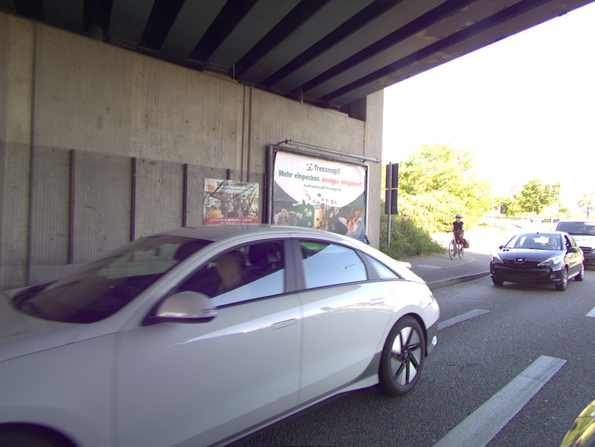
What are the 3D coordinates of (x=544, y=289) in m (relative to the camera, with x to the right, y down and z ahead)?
(5.88, 1.51, 8.66)

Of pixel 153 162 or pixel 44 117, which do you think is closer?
pixel 44 117

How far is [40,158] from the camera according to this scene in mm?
6473

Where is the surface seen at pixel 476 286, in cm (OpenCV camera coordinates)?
(448, 150, 918)

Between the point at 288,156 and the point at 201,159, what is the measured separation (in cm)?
244

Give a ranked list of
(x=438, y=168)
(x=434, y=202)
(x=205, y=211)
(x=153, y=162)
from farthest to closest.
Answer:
(x=438, y=168)
(x=434, y=202)
(x=205, y=211)
(x=153, y=162)

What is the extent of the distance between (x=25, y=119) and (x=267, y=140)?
4.98 m

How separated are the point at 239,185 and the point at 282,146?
1574 mm

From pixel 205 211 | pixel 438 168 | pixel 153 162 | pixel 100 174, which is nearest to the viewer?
pixel 100 174

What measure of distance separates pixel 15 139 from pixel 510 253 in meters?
10.8

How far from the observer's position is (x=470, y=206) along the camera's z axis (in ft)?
166

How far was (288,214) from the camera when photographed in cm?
976

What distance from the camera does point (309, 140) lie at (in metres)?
10.4

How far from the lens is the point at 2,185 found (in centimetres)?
619

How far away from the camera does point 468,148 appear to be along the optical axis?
2307 inches

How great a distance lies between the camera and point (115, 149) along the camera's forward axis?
23.8 ft

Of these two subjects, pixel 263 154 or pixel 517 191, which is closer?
pixel 263 154

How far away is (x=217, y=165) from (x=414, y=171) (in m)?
56.3

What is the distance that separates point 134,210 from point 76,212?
0.99 metres

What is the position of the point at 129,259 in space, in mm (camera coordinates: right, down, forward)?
(-1142, 237, 2531)

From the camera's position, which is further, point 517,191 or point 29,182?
point 517,191

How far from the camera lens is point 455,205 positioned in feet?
160

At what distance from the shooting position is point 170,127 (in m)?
7.93
